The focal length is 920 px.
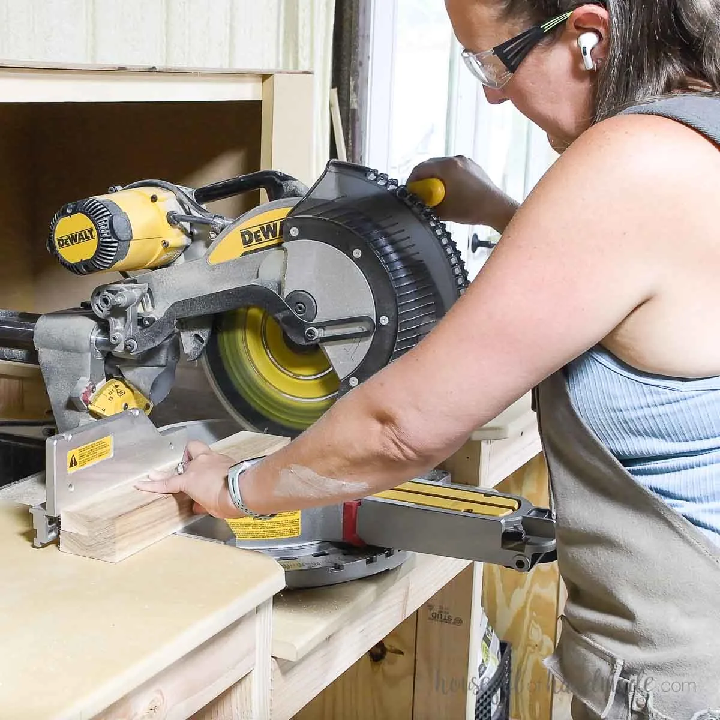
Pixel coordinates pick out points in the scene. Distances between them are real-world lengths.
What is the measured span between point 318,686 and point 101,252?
549 mm

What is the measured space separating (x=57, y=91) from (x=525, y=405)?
2.86 ft

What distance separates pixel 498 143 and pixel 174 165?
1.73 m

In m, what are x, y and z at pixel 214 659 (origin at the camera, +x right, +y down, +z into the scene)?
(-0.13, 0.27, 0.82)

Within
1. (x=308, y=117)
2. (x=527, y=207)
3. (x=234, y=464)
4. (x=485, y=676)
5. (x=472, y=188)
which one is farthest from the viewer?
(x=485, y=676)

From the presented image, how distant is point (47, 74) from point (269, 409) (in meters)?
0.48

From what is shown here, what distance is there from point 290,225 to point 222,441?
302 mm

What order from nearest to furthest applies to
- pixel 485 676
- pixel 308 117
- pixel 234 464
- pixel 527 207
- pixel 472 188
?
pixel 527 207, pixel 234 464, pixel 472 188, pixel 308 117, pixel 485 676

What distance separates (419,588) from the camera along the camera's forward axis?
3.81 ft

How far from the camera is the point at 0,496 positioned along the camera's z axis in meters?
1.11

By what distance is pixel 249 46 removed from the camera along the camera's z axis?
4.87 ft

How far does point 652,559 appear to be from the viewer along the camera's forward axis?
844 mm

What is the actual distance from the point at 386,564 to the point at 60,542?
0.37 meters

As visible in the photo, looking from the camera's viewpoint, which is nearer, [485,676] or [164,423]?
[164,423]

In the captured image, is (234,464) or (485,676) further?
(485,676)

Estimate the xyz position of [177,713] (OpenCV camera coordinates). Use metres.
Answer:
(-0.15, 0.30, 0.77)

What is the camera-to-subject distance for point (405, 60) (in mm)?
2410

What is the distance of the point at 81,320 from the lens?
1.10 meters

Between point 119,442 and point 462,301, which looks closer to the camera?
point 462,301

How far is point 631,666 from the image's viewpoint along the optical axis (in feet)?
2.83

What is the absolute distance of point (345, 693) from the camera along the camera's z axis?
5.89ft

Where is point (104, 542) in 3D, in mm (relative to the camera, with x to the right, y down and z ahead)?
(-250, 178, 898)

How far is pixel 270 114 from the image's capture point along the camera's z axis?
1500mm
